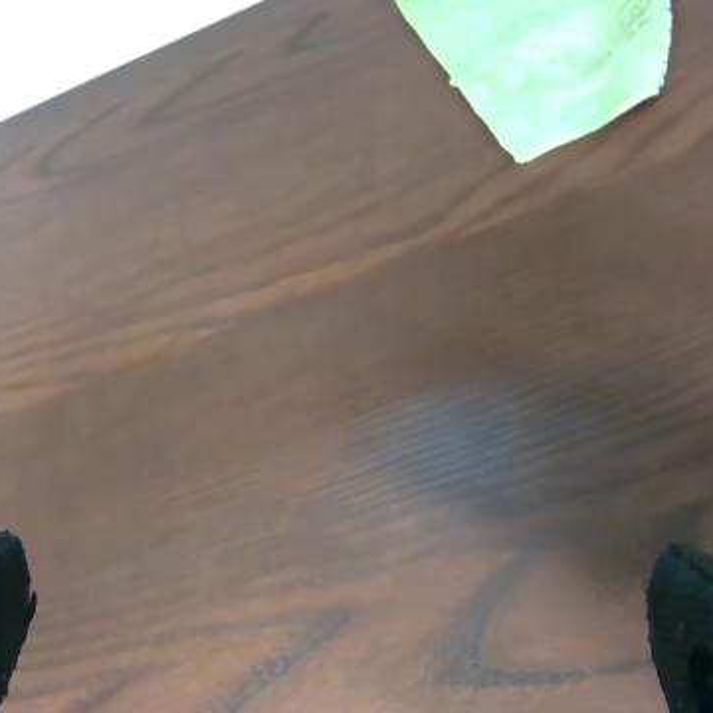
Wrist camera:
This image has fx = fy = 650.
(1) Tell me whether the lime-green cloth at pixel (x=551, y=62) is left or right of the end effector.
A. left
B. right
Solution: B.
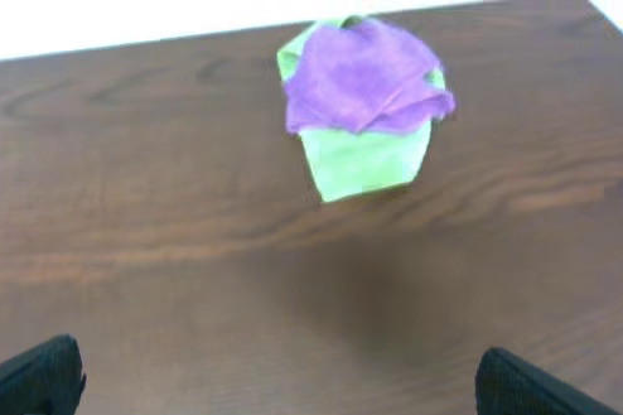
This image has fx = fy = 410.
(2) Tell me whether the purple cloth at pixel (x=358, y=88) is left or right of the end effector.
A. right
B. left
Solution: A.
